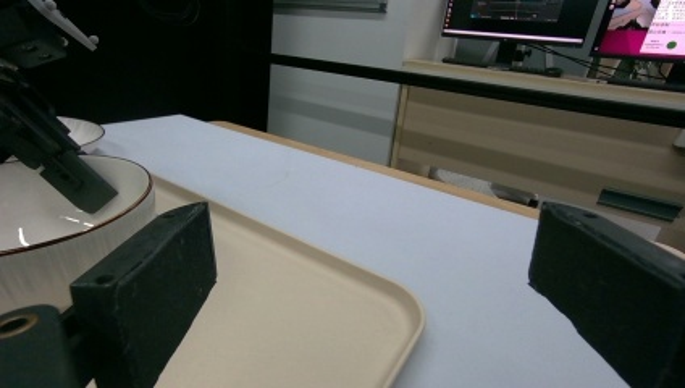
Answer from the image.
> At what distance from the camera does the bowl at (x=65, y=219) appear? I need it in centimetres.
25.2 cm
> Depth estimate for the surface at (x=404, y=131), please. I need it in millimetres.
1510 mm
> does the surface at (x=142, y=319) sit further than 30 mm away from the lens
yes
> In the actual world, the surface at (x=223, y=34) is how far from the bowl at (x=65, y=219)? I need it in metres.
1.014 m
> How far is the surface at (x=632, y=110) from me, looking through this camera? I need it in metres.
0.840 m
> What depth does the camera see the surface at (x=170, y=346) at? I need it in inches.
2.9 in
